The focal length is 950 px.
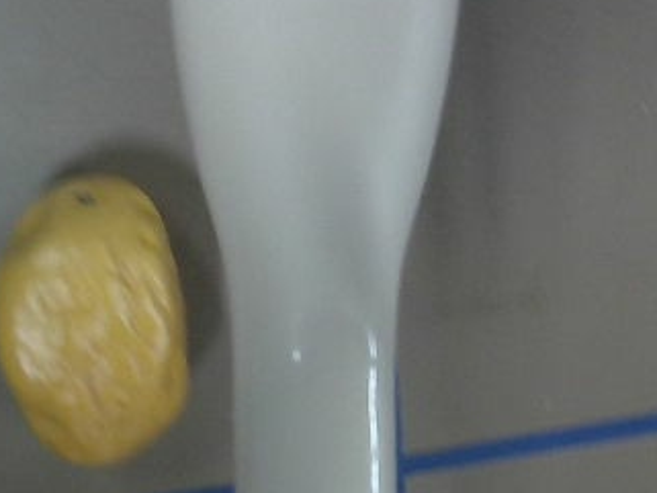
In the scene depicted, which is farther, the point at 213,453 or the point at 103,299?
the point at 213,453

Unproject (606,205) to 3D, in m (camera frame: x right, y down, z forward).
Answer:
(0.096, -0.014, 0.340)

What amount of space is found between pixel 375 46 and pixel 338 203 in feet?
0.070

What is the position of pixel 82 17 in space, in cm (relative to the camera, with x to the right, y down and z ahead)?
(-7.3, -6.8, 28.1)

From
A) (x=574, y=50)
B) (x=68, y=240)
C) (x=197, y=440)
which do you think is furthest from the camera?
(x=197, y=440)

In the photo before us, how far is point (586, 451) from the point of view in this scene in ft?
1.246

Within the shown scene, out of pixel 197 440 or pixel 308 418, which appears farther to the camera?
pixel 197 440

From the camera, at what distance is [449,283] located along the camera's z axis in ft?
1.115

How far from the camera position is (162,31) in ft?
0.941

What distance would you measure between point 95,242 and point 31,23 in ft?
0.234

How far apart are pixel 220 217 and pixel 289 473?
0.038 m

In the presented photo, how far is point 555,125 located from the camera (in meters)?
0.325

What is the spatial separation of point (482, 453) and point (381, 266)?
10.05 inches

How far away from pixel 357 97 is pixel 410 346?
22.5 centimetres

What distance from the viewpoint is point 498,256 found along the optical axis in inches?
13.37

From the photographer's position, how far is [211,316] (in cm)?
32.5

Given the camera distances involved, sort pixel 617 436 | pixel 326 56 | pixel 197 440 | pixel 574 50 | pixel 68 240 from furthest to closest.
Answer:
1. pixel 617 436
2. pixel 197 440
3. pixel 574 50
4. pixel 68 240
5. pixel 326 56

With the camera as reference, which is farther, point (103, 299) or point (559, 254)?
point (559, 254)

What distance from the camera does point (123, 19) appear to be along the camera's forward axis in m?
0.283

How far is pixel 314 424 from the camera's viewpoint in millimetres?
131

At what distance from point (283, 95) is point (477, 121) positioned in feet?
0.656

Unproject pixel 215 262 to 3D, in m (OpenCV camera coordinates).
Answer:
(-0.038, 0.005, 0.317)

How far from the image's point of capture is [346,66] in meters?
0.128
